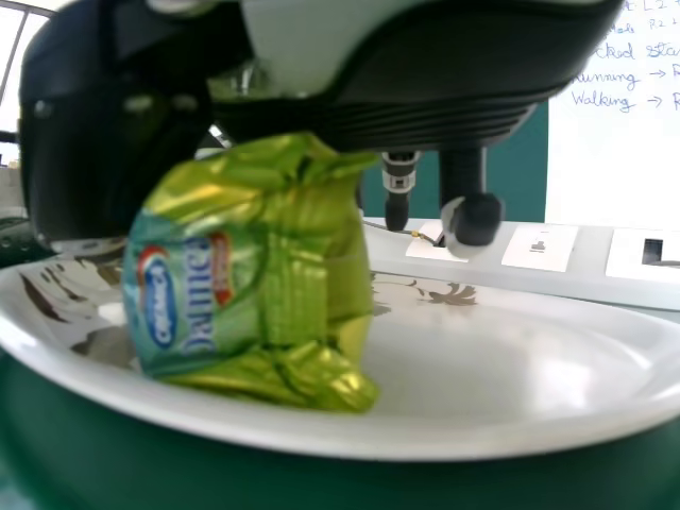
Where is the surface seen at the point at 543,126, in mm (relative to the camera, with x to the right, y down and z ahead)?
(266, -189, 559)

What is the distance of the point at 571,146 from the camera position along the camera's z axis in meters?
0.53

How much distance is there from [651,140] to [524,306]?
391mm

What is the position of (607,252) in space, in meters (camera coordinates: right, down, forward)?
(0.288, 0.002, 0.434)

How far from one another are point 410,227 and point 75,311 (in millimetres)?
573

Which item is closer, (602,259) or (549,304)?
(549,304)

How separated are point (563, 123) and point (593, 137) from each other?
0.05 metres

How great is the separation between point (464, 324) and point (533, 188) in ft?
1.34

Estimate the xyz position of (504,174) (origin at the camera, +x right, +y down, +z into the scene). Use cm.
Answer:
(21.0, -11.8, 59.5)

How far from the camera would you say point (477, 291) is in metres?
0.28

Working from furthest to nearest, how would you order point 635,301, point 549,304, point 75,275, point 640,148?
point 640,148 > point 635,301 > point 549,304 > point 75,275

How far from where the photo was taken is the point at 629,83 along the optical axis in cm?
47.1

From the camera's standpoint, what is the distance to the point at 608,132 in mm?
492

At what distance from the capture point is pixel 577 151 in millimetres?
521

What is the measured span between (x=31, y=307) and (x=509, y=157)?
0.61 metres

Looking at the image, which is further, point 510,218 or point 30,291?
point 510,218

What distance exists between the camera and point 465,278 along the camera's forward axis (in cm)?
52.9

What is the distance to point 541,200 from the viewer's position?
1.810 feet

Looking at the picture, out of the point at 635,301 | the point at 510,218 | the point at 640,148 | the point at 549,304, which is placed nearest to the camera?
the point at 549,304

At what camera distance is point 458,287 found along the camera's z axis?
297 millimetres

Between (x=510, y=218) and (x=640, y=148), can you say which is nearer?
(x=640, y=148)

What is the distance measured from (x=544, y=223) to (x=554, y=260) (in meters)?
0.08

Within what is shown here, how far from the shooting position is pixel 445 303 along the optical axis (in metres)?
0.28
